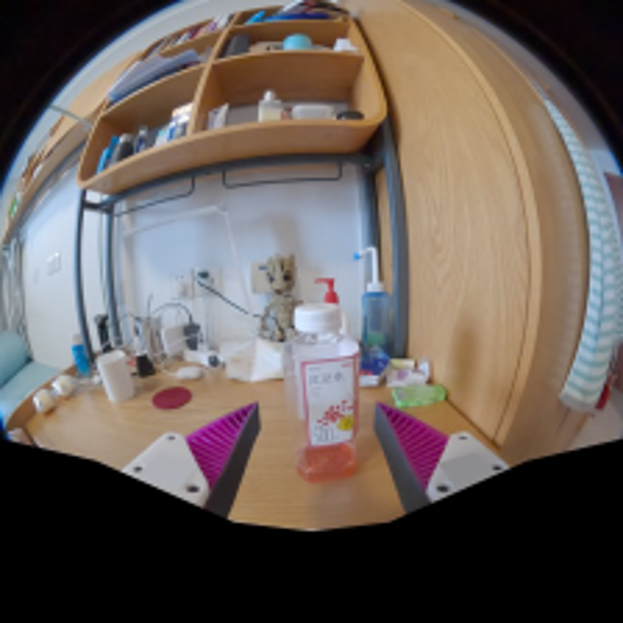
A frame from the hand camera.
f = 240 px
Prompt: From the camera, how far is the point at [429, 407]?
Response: 33.2 centimeters

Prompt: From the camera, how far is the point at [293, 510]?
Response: 17.6 centimeters

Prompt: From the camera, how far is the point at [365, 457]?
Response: 25.2 centimeters

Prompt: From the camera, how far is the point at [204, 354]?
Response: 54.1 centimeters

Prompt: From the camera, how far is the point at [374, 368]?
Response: 45.6 centimeters

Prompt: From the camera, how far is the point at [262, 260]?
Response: 65.5 centimeters

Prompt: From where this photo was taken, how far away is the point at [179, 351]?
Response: 56.9 centimeters

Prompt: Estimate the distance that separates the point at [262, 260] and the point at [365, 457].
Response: 55.2 centimeters

